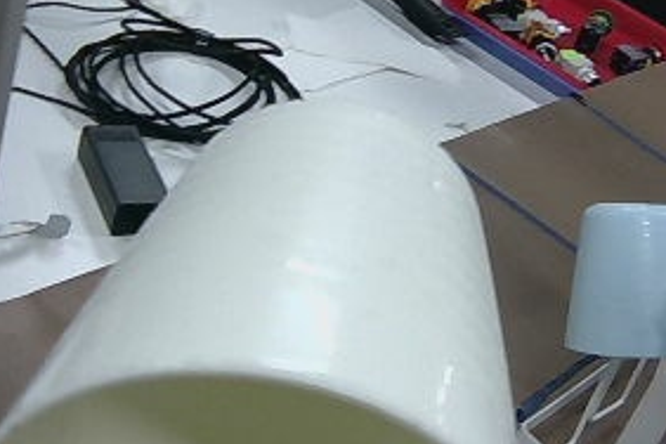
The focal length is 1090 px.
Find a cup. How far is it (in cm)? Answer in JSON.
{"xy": [627, 308], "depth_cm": 56.5}
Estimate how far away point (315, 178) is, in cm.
15.6
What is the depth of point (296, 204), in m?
0.149
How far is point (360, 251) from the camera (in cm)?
14.2
